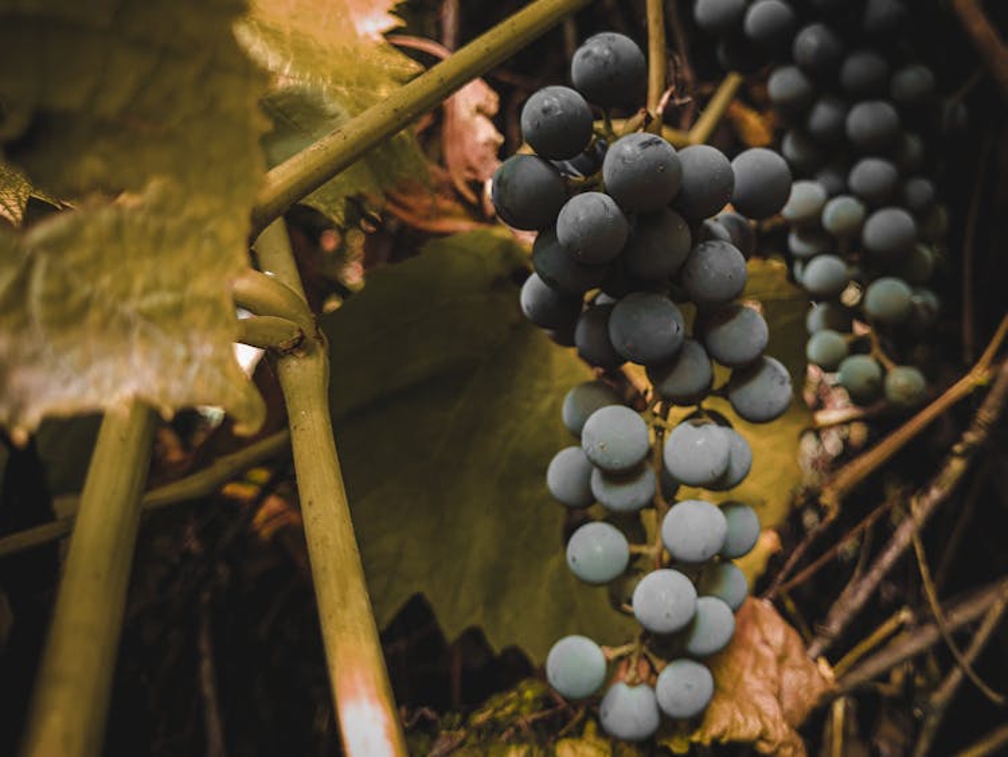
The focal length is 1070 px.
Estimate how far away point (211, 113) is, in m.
0.164
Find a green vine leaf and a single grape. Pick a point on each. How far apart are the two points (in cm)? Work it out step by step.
Green vine leaf: pixel (460, 445), depth ≈ 30.0 cm
Single grape: pixel (641, 172), depth ≈ 21.1 cm
Difference in the image plane ≈ 7.1 cm
Depth difference = 30.0 - 21.1 = 8.9 cm
Total distance = √(difference in the image plane² + depth difference²) = √(7.1² + 8.9²) = 11.4 cm
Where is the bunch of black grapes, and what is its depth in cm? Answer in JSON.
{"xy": [637, 313], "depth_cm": 22.5}
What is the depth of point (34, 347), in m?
0.152
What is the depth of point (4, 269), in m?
0.153
